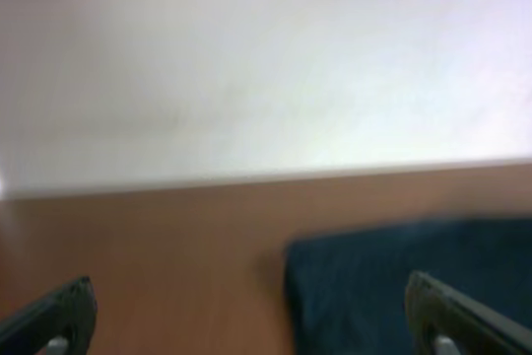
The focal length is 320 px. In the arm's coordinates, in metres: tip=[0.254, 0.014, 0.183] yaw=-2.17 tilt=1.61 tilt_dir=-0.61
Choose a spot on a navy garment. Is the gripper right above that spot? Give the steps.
Navy garment: at (498, 257)
Going straight down, the gripper lands: below the image
Gap right in the image ≈ 0.282 m
Gap up in the image ≈ 0.234 m
Image right, in the arm's axes = (cos(yaw), sin(yaw)) = (cos(-2.17), sin(-2.17)) = (-0.564, -0.826)
Image up, in the arm's axes = (-sin(yaw), cos(yaw)) = (0.826, -0.564)
Move = gap right · image right + gap up · image up = 0.282 · (-0.564, -0.826) + 0.234 · (0.826, -0.564) = (0.034, -0.365) m
New position = tip + move = (0.254, 0.014) + (0.034, -0.365) = (0.288, -0.351) m
Length of the move = √(0.034² + (-0.365)²) = 0.367 m
Lined up (within 0.02 m)? 0.367 ≥ 0.02, so no
